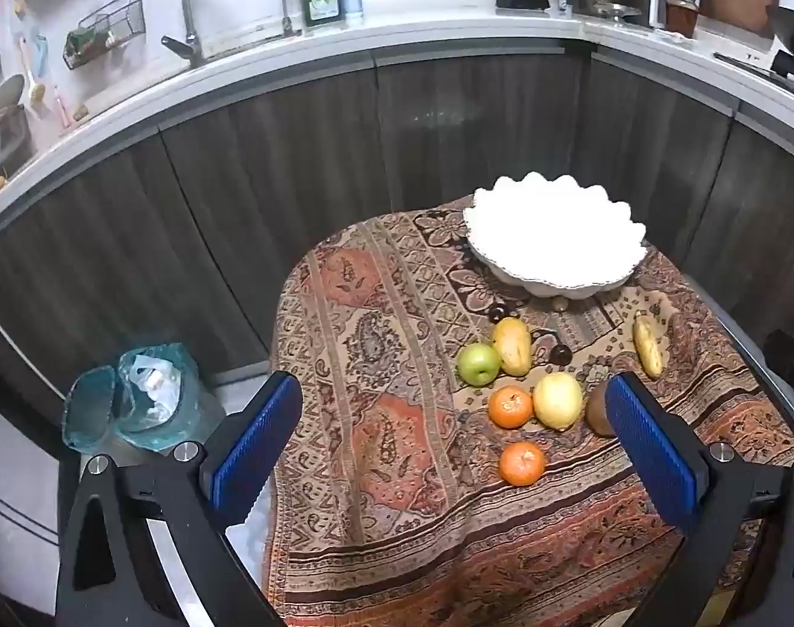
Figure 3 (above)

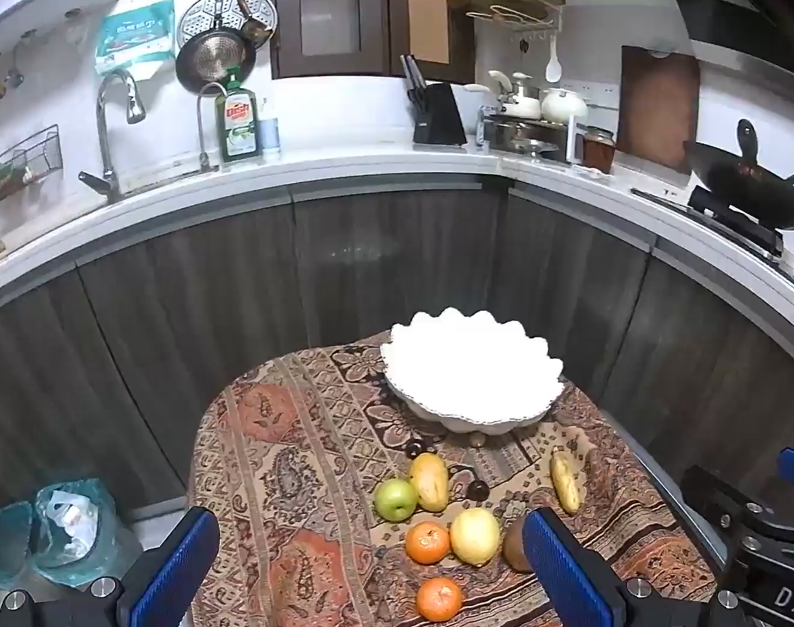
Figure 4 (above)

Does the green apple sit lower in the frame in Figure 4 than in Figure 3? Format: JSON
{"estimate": "yes"}

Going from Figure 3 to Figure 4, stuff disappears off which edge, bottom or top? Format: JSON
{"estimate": "bottom"}

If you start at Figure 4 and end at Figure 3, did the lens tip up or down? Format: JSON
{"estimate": "down"}

